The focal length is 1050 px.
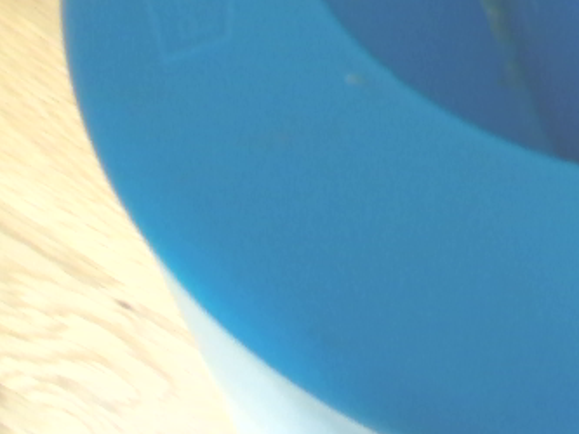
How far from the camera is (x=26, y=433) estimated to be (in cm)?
38.5

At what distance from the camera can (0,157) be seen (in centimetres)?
35.5

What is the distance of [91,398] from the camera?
38.3 centimetres

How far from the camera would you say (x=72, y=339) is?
0.375 meters

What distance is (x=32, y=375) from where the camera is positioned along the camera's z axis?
0.378m
